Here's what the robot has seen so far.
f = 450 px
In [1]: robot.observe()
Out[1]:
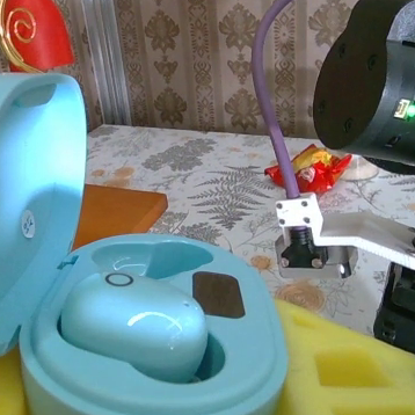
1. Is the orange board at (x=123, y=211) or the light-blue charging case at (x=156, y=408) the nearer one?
the light-blue charging case
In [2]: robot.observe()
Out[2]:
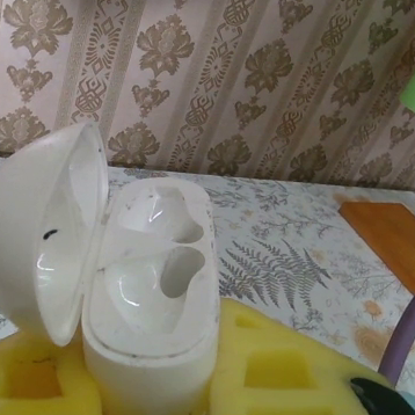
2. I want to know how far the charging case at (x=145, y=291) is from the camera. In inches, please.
2.8 inches
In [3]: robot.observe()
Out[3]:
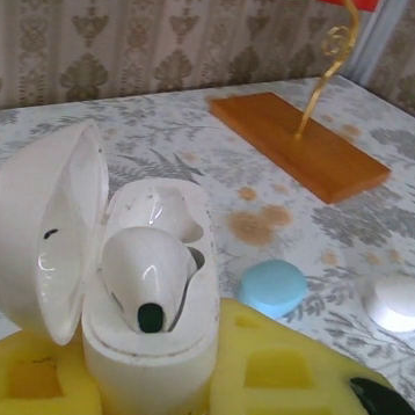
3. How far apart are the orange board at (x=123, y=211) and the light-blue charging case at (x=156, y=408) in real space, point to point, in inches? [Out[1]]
18.3 inches
